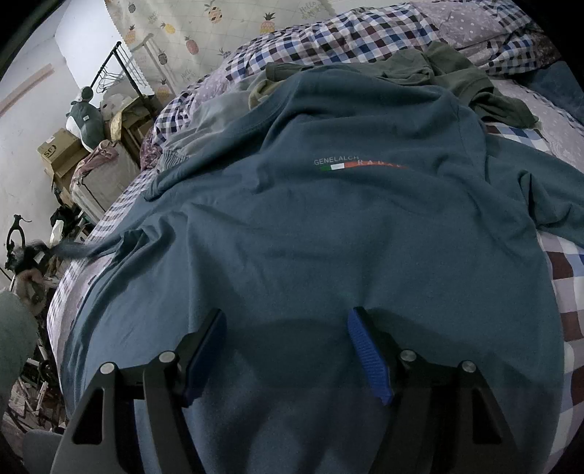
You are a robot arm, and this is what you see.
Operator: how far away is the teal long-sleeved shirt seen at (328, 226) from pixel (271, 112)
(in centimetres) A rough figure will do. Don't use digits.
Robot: Sixteen centimetres
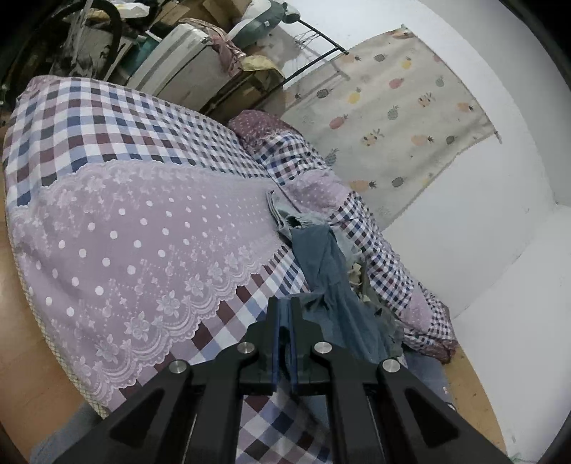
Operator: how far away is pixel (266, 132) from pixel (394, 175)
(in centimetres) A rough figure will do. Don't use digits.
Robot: Ninety-two centimetres
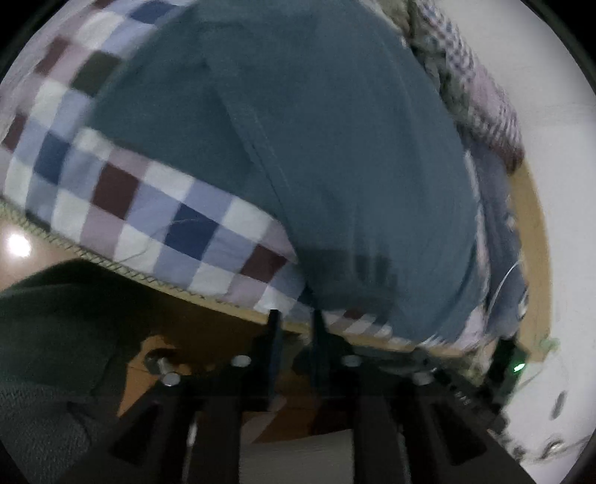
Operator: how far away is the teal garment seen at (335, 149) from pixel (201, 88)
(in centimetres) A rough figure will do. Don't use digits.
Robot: Eight centimetres
